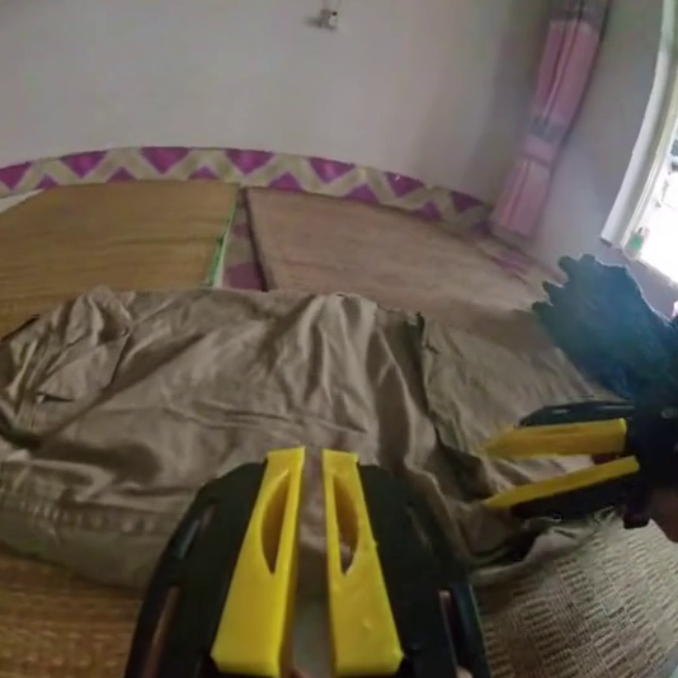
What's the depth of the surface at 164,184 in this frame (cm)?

Around 135.2 cm.

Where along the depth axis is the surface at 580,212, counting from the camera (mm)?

Around 1624 mm.

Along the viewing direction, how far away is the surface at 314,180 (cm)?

Around 181.4 cm.

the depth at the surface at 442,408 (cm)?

Around 34.9 cm.

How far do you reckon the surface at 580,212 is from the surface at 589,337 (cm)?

Around 138.2 cm.

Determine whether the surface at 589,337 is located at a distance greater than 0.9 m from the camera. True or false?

False.

